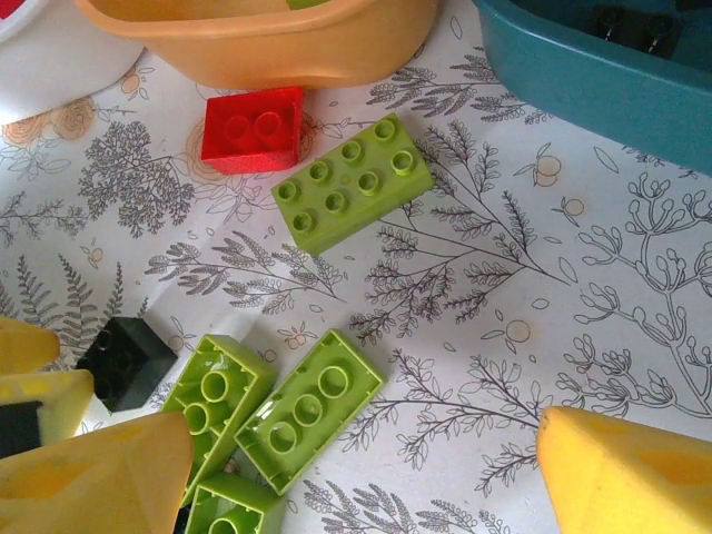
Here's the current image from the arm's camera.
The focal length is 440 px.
Operator: Viewing this image upside down (turned, not mirrored), which side of the lime-green brick @ (226, 381) is the lime-green lego @ (376, 171) on, left or right?
Options: right | left
Robot: left
Operator: With pixel rows counted downward from the top edge, which has the smaller row number, the lime-green brick @ (226, 381) or the lime-green lego @ (376, 171)?
Options: the lime-green lego | the lime-green brick
Robot: the lime-green lego
Operator: If the photo were rotated 180 degrees, would the lime-green lego @ (376, 171) be to the right or left of the lime-green brick @ (226, 381)?
Options: left | right
Robot: left
Operator: In a coordinate system for this image where y increases upward, would the lime-green lego @ (376, 171) get a lower y value than the lime-green brick @ (226, 381)?
Options: yes | no
Robot: no
Operator: Relative to the orange container @ (226, 43), is steering to the left a move away from or toward it?
Options: away from | toward
Robot: toward
